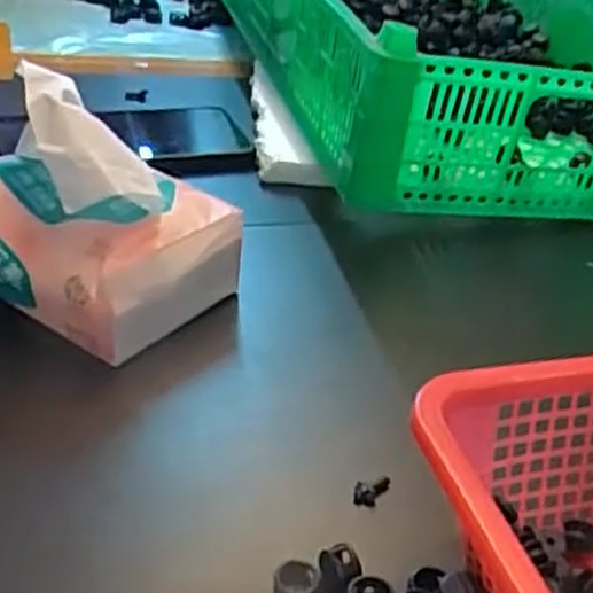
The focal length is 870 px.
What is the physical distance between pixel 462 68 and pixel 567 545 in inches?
11.41

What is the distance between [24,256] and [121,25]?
1.539ft

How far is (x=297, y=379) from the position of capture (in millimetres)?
426

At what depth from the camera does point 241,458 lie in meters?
0.375

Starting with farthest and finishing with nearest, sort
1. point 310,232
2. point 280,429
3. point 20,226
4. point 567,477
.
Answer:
1. point 310,232
2. point 20,226
3. point 280,429
4. point 567,477

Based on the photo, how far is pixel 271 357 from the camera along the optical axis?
1.447ft

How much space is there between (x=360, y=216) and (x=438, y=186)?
0.181ft

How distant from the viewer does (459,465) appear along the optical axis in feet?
0.912

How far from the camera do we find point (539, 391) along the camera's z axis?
32.4 centimetres

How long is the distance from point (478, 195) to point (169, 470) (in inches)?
12.02

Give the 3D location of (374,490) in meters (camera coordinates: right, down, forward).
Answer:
(0.033, 0.082, 0.365)

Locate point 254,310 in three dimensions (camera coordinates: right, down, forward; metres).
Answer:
(-0.023, 0.008, 0.474)

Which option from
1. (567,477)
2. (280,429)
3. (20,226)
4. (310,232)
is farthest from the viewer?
(310,232)

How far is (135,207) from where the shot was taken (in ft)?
1.396

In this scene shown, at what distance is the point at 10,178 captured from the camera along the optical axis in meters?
0.453

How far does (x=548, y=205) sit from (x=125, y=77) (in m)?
0.355

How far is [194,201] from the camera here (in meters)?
0.452

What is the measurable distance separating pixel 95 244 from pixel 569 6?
1.851 feet

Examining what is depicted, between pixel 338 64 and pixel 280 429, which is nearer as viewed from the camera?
pixel 280 429

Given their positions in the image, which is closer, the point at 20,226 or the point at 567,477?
the point at 567,477

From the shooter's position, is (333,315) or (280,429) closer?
(280,429)

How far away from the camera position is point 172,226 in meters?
0.430

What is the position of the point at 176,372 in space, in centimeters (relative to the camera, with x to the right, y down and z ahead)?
(-5.9, 3.7, 42.9)
